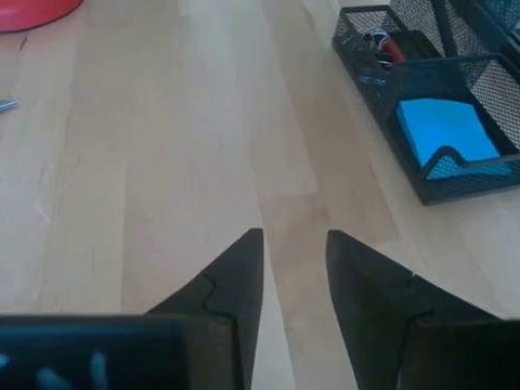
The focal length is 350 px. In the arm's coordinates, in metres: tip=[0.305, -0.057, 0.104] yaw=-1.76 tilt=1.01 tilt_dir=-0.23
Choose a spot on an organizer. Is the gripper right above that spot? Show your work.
Organizer: at (472, 77)
Going straight down, the gripper lands at: (265, 347)
Error right in the image ≈ 0.177 m
Error up in the image ≈ 0.214 m
Image right, in the arm's axes = (cos(yaw), sin(yaw)) = (cos(-1.76), sin(-1.76)) = (-0.188, -0.982)
Image up, in the arm's axes = (-sin(yaw), cos(yaw)) = (0.982, -0.188)
Move = error right · image right + error up · image up = 0.177 · (-0.188, -0.982) + 0.214 · (0.982, -0.188) = (0.177, -0.214) m
Target = tip + move = (0.305, -0.057) + (0.177, -0.214) = (0.482, -0.271) m
Length of the move = √(0.177² + (-0.214)²) = 0.278 m
Lined up (within 0.02 m)? 0.278 ≥ 0.02, so no
